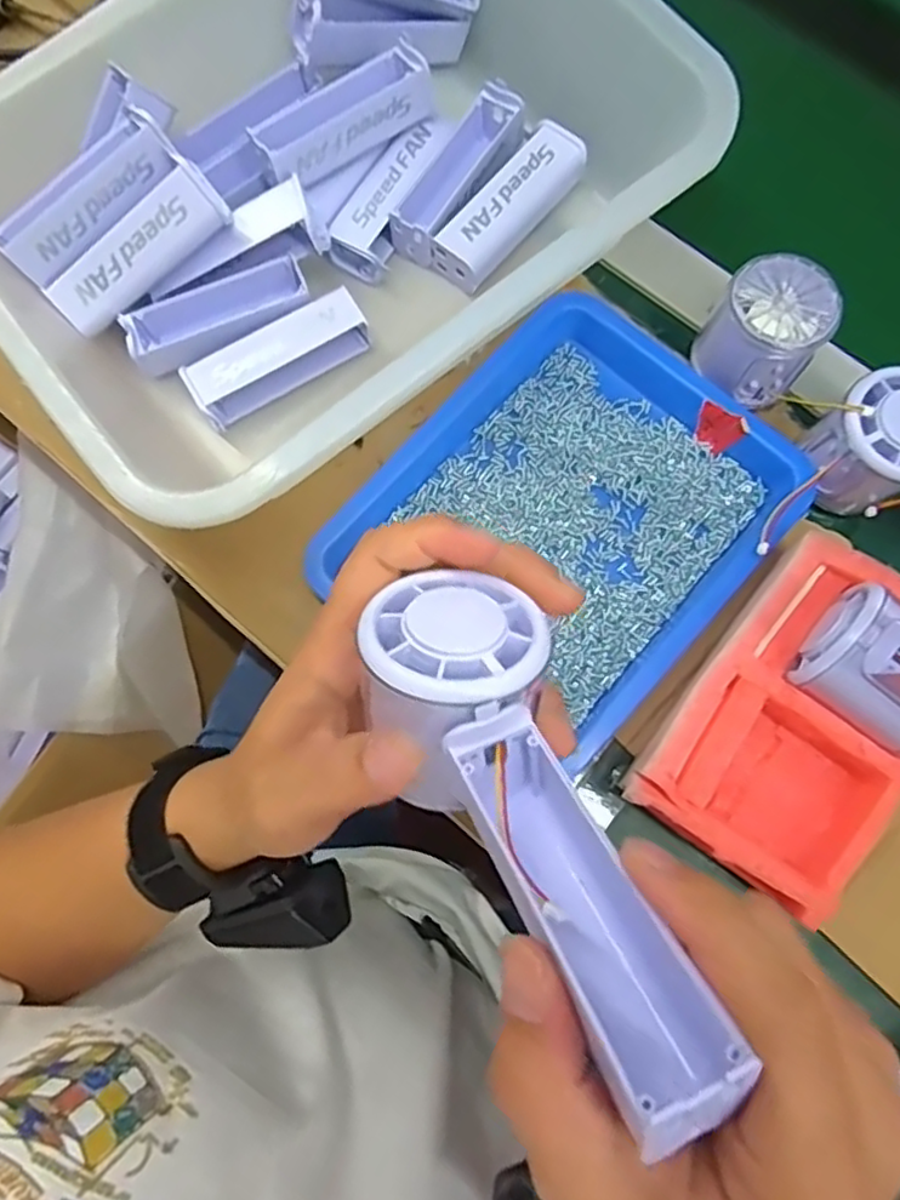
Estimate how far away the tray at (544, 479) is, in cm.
37.4
